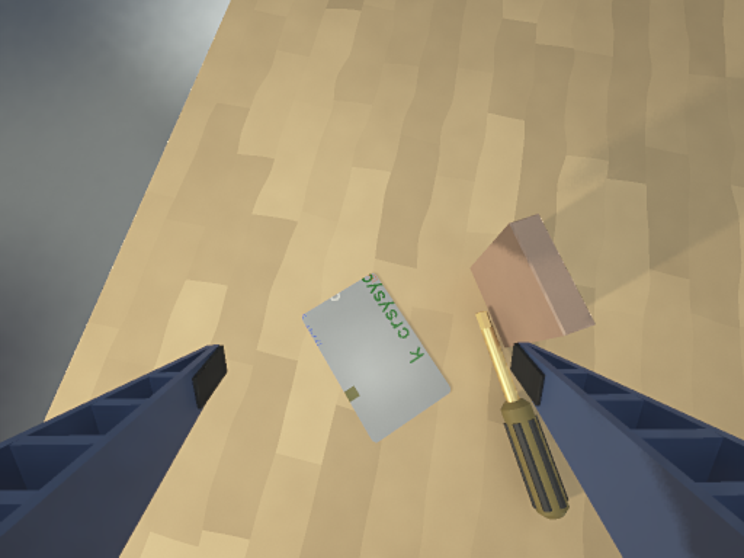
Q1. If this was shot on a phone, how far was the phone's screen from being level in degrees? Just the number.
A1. 15

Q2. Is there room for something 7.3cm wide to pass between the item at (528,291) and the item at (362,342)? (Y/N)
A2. N

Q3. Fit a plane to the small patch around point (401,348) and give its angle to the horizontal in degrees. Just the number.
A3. 0

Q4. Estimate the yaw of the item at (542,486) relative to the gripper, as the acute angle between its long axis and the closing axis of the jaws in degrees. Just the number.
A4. 75

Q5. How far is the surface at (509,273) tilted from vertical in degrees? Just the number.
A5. 0

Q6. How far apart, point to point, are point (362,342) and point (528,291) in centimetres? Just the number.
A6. 9.8

